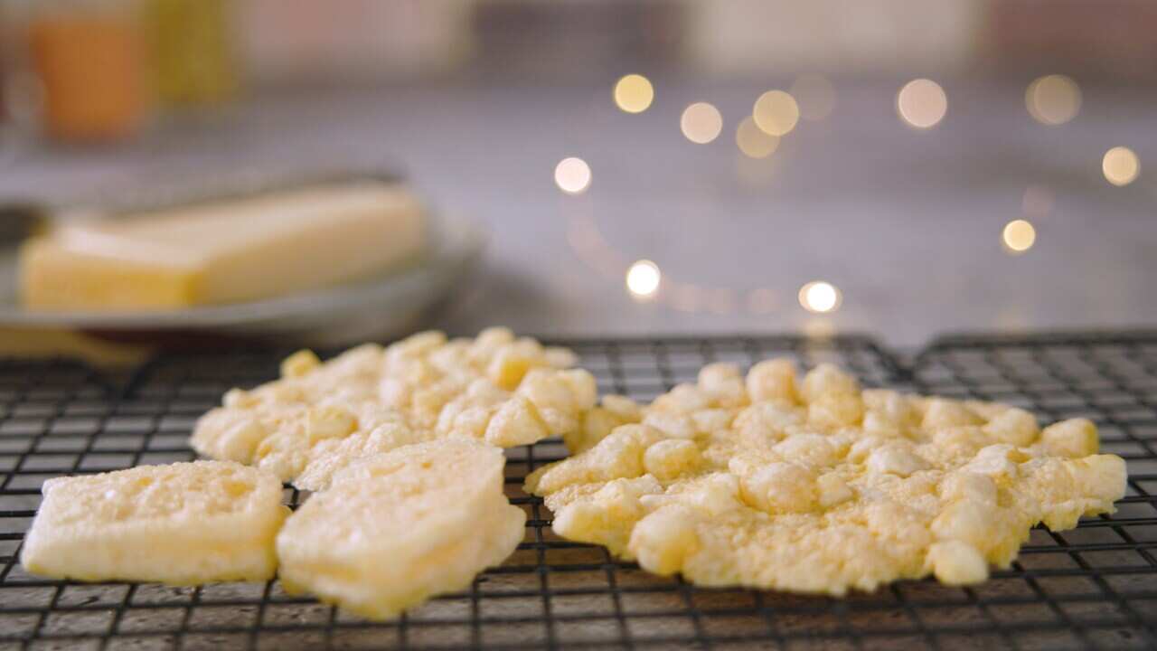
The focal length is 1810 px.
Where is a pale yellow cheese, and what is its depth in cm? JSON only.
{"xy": [823, 481], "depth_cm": 31.5}
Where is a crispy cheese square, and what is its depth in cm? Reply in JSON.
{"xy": [160, 523], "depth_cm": 29.9}
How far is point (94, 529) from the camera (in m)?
0.30
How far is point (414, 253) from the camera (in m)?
0.53
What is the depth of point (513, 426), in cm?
33.2
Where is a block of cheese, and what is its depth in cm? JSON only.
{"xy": [226, 248], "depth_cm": 47.0}
